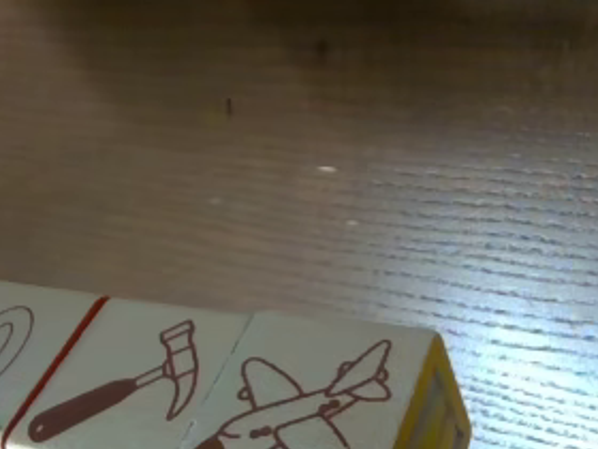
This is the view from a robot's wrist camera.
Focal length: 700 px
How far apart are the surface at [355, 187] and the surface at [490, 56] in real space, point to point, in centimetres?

5.5 centimetres

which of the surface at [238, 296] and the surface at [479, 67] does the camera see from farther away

The surface at [238, 296]

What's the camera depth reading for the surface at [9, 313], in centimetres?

13.2 centimetres

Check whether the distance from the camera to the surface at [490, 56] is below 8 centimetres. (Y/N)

N

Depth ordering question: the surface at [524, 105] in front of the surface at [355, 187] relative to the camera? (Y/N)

Y

